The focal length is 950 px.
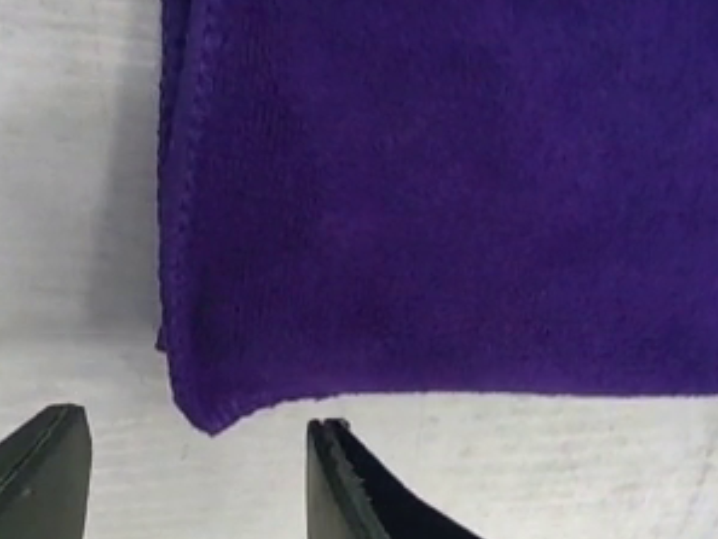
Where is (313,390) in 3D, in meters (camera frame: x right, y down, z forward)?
(-0.009, 0.024, 0.191)

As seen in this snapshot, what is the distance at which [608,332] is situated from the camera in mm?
209

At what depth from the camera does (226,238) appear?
0.168m

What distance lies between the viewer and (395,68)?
0.165 m

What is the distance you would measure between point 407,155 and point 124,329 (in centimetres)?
6.1

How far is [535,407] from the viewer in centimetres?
22.1

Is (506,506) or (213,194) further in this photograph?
(506,506)

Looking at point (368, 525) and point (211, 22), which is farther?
point (211, 22)

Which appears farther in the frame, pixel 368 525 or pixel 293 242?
pixel 293 242

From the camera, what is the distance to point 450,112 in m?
0.173

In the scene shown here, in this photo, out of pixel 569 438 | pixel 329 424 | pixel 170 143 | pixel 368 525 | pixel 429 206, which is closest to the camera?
pixel 368 525

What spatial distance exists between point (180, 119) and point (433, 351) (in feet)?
0.237

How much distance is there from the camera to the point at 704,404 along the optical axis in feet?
0.784

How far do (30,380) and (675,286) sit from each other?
13.4 cm

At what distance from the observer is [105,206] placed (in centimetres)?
16.4

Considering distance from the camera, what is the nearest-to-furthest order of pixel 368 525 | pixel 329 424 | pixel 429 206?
pixel 368 525 → pixel 329 424 → pixel 429 206

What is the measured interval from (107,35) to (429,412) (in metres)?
0.107

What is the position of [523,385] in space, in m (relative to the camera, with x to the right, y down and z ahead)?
(0.034, 0.025, 0.208)

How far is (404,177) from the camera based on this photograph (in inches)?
6.92

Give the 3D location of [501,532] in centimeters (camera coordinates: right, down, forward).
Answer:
(3.5, 6.5, 23.7)

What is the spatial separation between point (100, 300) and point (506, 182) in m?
0.079

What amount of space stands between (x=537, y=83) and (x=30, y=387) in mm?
109

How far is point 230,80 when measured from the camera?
0.508ft
